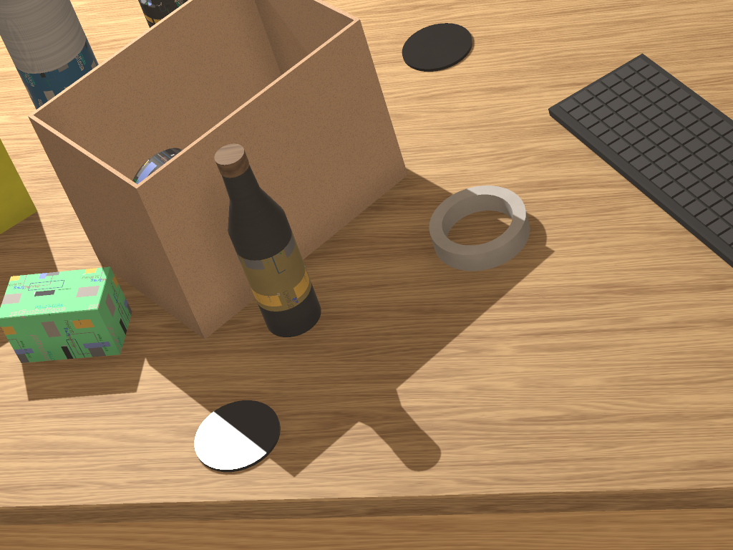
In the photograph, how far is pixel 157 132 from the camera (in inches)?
78.12

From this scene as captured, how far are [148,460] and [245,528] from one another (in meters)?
0.999

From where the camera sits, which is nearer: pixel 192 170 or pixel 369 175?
pixel 192 170

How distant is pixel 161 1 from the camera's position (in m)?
2.203

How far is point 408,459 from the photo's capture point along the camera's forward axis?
1.703 m

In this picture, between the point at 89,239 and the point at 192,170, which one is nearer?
the point at 192,170

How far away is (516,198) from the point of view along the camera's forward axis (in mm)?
1885

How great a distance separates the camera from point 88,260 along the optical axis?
202.1cm

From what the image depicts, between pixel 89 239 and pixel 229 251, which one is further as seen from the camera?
pixel 89 239

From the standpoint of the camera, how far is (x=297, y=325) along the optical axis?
1.846 m

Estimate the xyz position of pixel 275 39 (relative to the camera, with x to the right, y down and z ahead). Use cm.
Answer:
(-10.2, -26.6, 201.9)

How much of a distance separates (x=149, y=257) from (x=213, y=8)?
302 mm

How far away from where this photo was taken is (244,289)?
1.894 metres

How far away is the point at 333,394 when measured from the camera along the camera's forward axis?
5.860 ft

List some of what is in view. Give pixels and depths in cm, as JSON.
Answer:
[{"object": "bottle", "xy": [267, 249], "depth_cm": 177.0}]

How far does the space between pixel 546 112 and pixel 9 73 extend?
0.739 metres

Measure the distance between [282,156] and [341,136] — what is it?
0.263 feet

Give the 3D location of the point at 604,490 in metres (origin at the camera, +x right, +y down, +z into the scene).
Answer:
(0.216, 0.196, 1.622)
